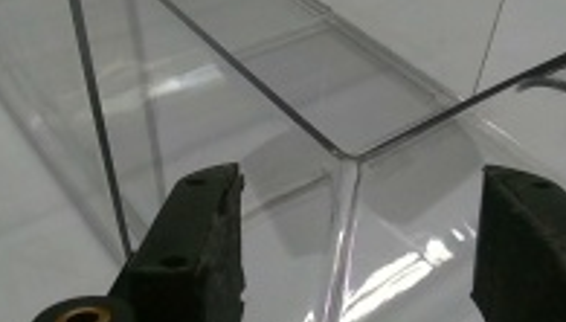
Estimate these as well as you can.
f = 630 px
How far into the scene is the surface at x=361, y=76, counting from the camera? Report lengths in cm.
Estimated at 27 cm.
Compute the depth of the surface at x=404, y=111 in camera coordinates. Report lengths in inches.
10 in.
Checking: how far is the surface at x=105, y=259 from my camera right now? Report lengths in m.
Approximately 0.20 m.
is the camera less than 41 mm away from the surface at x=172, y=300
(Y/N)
N.
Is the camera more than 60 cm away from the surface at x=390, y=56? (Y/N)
N.
